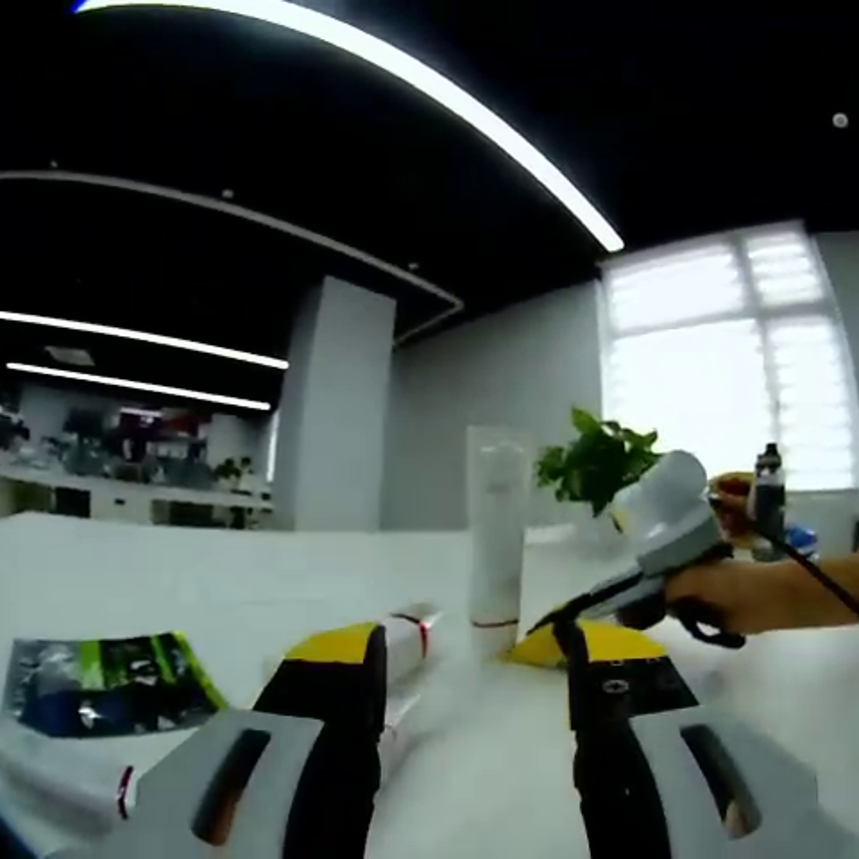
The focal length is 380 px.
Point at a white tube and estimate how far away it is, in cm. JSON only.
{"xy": [498, 460], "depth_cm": 28.4}
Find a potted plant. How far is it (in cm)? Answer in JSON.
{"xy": [586, 469], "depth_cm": 87.2}
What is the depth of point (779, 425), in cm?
161.9
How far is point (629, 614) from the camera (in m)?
0.231
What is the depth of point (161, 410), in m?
3.730
